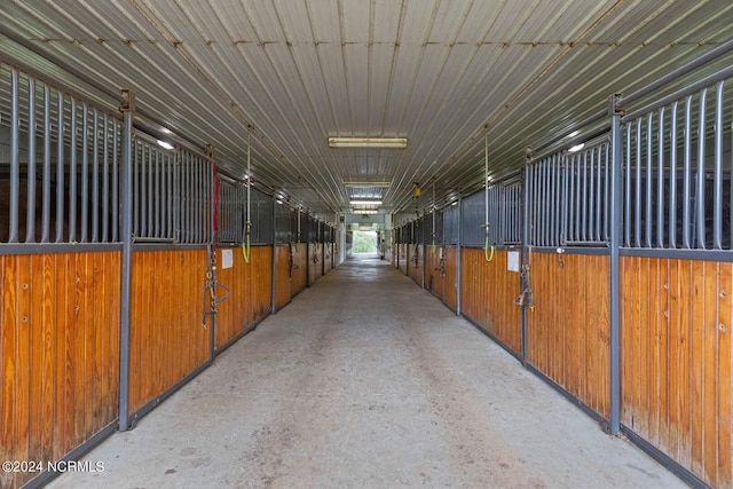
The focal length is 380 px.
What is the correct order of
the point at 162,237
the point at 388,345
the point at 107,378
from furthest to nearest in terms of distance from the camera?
the point at 388,345, the point at 162,237, the point at 107,378

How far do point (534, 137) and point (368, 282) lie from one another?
667 cm

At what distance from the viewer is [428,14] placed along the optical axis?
8.87ft

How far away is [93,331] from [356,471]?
1.63 m

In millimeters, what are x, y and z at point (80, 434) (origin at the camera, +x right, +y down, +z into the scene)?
(-1532, 1019, 2043)

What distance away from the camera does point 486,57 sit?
3.32 meters

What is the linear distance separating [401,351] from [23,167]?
5152mm

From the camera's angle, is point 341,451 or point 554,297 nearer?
point 341,451

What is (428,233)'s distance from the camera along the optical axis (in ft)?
30.5

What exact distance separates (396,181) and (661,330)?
25.7 ft

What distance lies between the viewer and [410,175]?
8.72 meters

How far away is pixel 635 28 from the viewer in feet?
9.34

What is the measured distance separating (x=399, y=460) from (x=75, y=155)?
93.0 inches

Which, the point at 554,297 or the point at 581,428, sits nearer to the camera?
the point at 581,428

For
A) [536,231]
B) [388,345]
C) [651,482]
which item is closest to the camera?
[651,482]

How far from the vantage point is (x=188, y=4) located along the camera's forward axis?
8.53ft

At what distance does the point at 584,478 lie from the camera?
1.91 metres

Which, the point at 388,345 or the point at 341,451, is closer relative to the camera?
the point at 341,451

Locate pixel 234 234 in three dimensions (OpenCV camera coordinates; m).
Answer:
(-1.58, -0.12, 4.54)

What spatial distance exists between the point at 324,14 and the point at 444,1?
2.75ft

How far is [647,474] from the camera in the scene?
1930mm

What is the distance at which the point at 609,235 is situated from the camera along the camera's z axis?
2.42m

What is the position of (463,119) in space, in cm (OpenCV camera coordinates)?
(125, -161, 491)
